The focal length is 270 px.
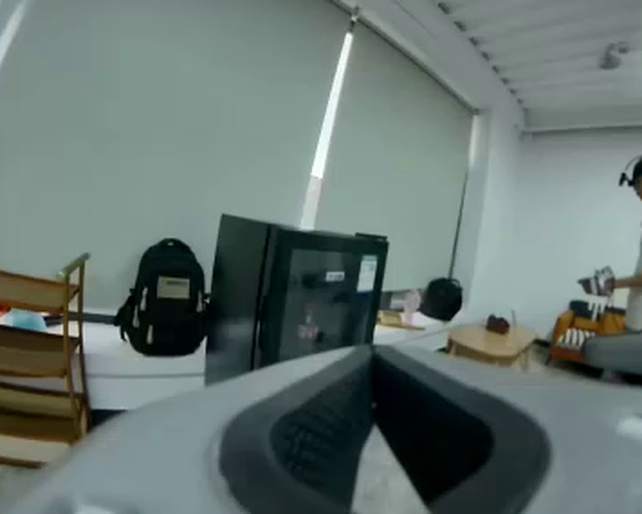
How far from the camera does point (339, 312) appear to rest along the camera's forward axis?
0.714 m

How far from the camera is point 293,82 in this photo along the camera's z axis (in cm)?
130.2

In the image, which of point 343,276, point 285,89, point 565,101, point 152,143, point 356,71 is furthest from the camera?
point 565,101

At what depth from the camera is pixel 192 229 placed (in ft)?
4.028

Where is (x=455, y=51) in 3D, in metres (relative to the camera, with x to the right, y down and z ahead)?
(1.025, -1.596, 1.587)

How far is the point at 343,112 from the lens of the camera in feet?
4.876

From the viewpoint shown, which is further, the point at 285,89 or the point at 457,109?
the point at 457,109

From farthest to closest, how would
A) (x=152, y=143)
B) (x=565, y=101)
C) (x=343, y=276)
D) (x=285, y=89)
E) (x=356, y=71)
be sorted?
(x=565, y=101), (x=356, y=71), (x=285, y=89), (x=152, y=143), (x=343, y=276)

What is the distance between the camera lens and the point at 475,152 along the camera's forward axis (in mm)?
2214

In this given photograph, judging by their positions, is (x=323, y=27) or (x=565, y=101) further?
(x=565, y=101)

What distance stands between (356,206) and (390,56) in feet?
3.720

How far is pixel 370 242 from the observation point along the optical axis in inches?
28.67

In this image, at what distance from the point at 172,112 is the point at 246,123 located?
0.352 meters

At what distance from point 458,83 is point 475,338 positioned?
2058mm

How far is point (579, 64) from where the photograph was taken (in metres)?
1.292

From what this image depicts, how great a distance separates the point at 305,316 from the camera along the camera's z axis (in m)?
0.651

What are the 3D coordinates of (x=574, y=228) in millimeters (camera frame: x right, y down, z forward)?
(2655, -214, 2149)

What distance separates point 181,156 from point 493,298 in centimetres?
300.7

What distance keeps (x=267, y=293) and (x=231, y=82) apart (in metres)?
1.119

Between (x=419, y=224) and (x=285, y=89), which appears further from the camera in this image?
(x=419, y=224)

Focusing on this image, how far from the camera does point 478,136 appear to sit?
2.177m

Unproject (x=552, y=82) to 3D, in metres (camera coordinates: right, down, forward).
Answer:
(2.148, -1.588, 1.660)

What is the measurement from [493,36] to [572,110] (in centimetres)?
145.6
